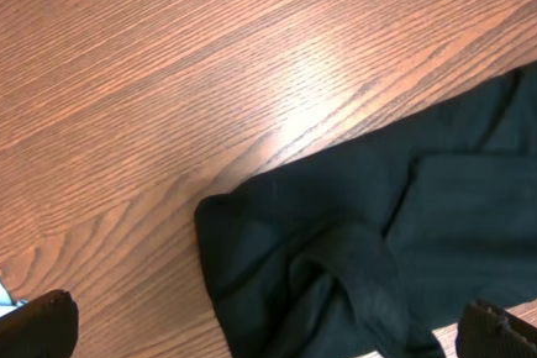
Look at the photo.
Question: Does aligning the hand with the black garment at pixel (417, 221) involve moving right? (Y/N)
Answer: Y.

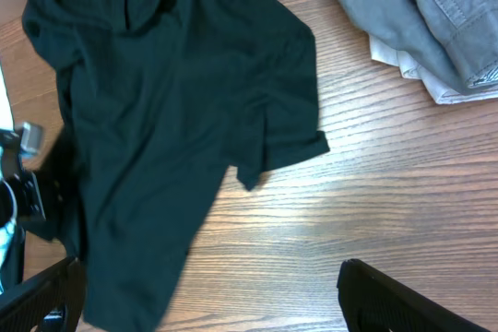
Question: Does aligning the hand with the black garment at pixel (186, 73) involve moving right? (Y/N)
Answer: N.

